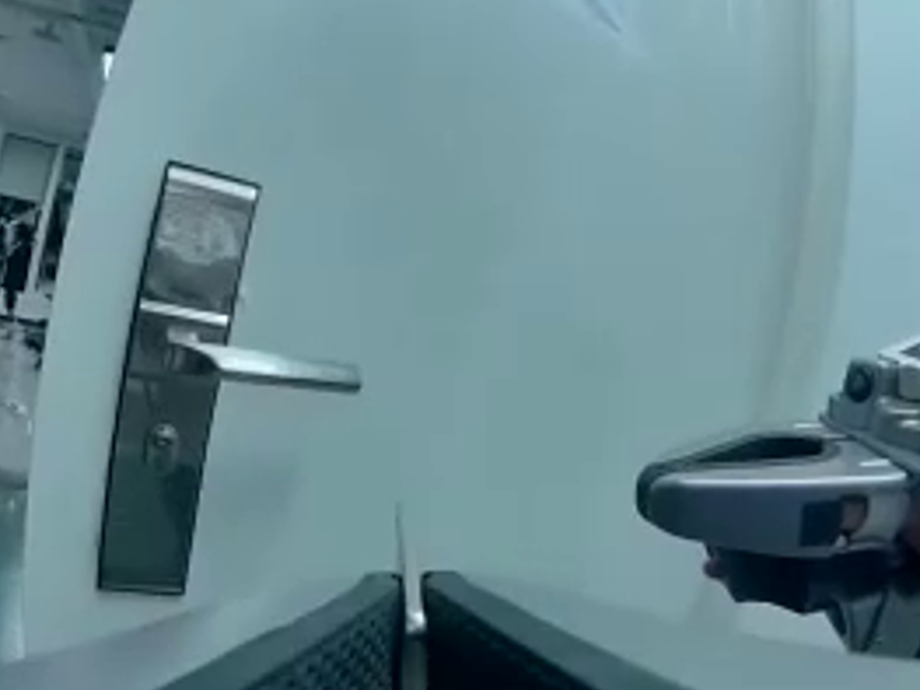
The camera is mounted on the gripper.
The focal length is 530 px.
Operator: Does the lock plate measure less than 4 inches from side to side?
Robot: Yep
Operator: Which one is more in the foreground, the key or the handle? Reply in plain English.
Robot: The key, by the look of it.
